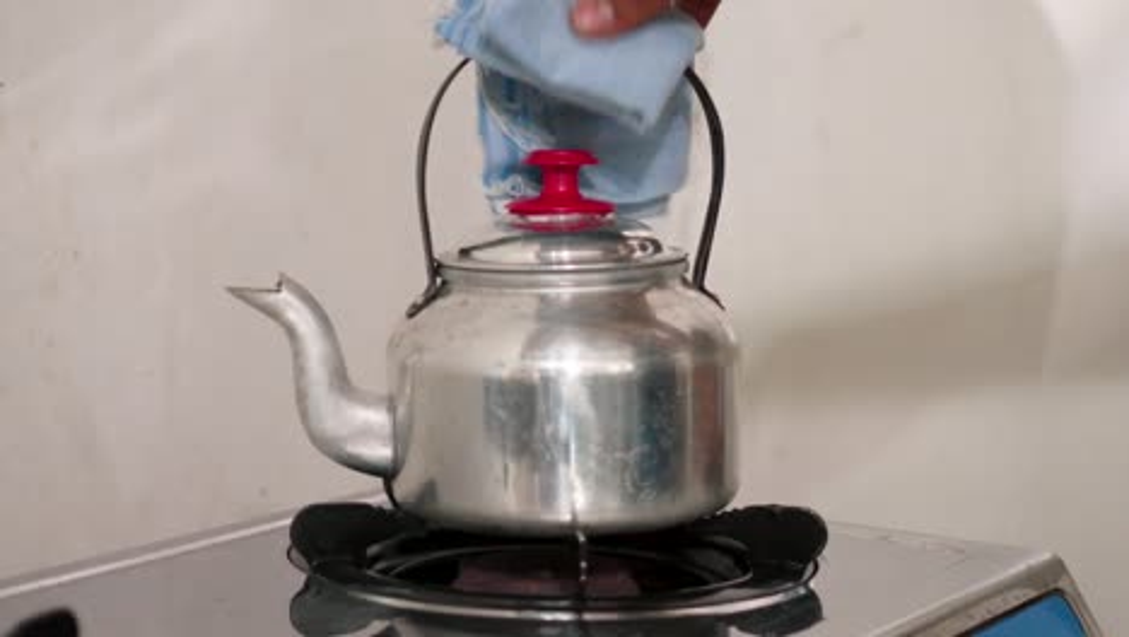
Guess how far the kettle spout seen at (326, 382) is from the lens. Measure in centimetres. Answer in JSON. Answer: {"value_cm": 111}
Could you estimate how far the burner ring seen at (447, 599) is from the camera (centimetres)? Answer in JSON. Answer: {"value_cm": 105}
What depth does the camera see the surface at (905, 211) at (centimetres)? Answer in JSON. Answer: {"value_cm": 152}
